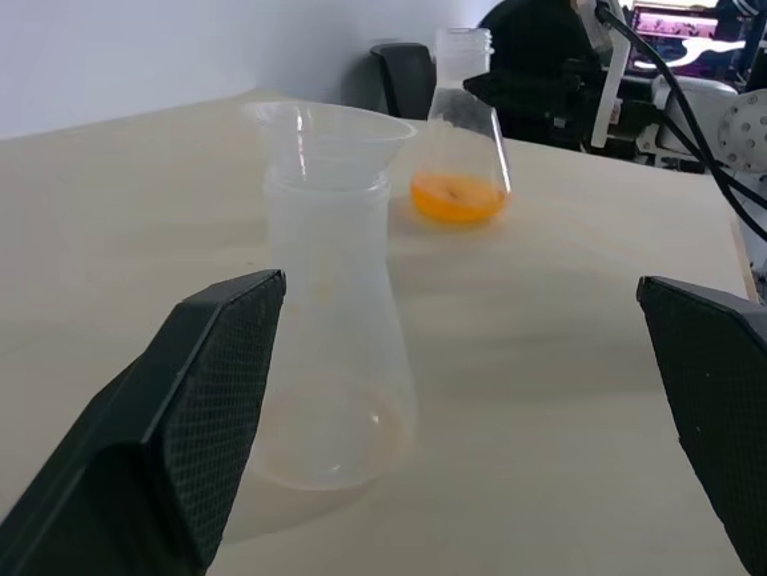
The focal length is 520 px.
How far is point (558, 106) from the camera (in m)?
0.362
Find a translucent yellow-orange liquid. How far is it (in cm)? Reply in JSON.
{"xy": [445, 196], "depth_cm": 44.0}
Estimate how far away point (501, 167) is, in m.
0.448
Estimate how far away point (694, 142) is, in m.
0.351
